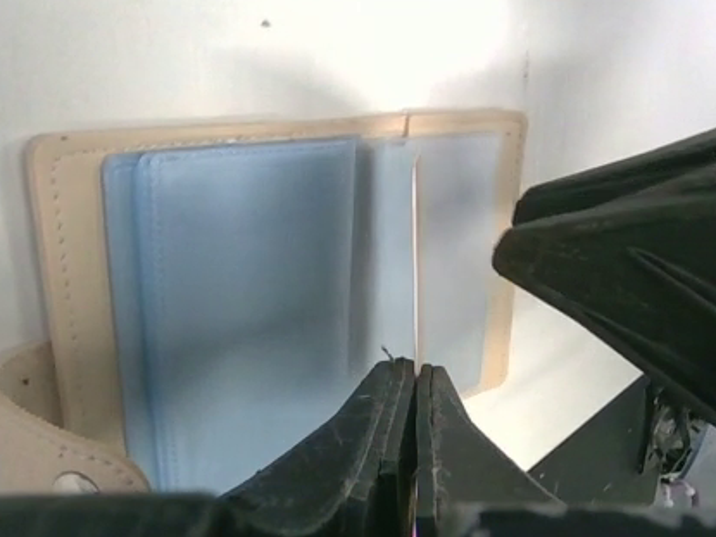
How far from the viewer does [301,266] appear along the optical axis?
182 mm

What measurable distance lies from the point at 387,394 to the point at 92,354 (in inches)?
2.79

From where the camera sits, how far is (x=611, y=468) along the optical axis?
40.1 cm

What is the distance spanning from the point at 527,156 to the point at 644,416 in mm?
249

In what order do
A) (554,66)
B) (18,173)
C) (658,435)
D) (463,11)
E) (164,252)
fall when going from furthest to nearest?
(658,435), (554,66), (463,11), (164,252), (18,173)

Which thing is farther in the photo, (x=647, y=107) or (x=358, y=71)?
(x=647, y=107)

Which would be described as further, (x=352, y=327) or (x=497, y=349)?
(x=497, y=349)

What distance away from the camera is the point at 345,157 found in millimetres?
183

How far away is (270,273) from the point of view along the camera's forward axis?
0.18 m

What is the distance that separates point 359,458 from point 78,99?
0.302ft

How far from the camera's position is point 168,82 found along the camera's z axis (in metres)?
0.15

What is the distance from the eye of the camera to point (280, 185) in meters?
0.17

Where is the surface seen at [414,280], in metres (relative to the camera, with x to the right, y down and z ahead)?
(0.019, 0.004, 0.218)

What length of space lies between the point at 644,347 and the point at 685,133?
223 millimetres

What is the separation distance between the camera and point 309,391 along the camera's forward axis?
196 mm

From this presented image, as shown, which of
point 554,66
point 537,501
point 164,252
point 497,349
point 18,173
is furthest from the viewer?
point 497,349

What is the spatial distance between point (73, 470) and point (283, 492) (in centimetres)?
5.8

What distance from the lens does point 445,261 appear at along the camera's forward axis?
8.90 inches

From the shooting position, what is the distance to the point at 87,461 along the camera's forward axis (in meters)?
0.12

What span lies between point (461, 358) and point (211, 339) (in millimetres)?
110

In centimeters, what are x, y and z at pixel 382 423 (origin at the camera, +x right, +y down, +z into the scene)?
(0.4, 2.4, 10.2)

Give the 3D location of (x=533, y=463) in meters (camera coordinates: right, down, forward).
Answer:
(0.087, 0.097, 0.323)
